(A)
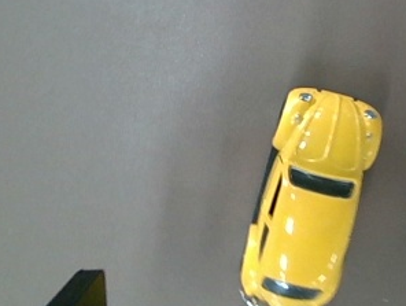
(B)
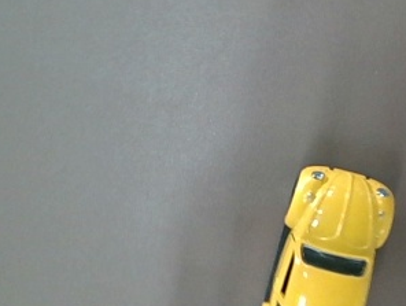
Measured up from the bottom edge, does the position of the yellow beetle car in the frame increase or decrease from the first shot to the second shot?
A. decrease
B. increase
A
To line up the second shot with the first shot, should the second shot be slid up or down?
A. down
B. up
B
